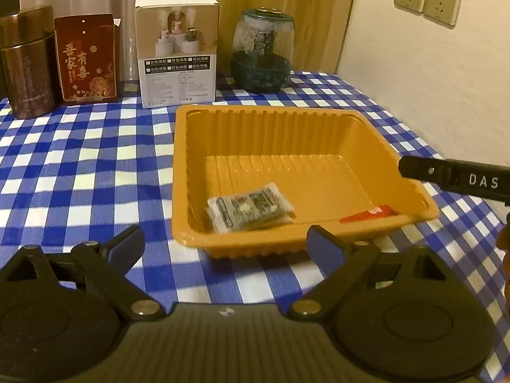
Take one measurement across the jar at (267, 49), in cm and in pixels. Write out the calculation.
Actual span ≈ 11.8 cm
Endpoints: (232, 48), (293, 51)
Apparent span = √((293 − 232)² + (51 − 48)²) = 61 px
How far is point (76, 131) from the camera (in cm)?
39.0
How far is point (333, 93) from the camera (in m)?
0.592
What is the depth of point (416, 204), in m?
0.251
